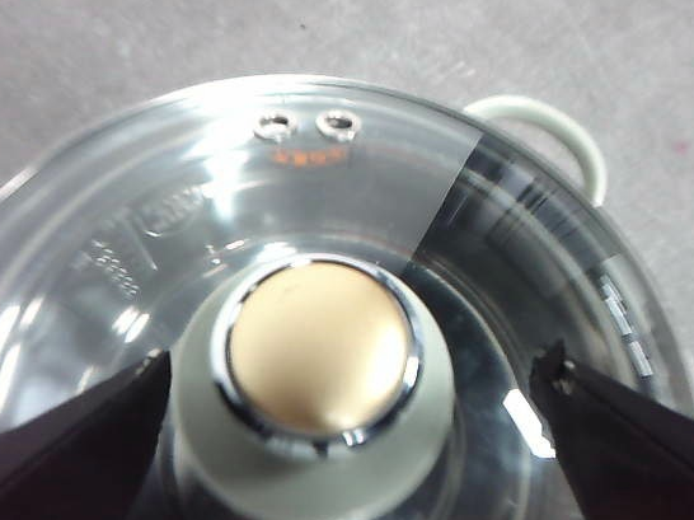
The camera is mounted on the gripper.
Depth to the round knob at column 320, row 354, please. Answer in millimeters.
123mm.
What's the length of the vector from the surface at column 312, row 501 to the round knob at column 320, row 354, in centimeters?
3.4cm.
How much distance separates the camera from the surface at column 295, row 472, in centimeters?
12.6cm.
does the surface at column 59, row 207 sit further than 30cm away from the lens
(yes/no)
No.
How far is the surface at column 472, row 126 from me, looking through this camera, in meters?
0.221m.
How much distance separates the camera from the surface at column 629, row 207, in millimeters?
374mm.
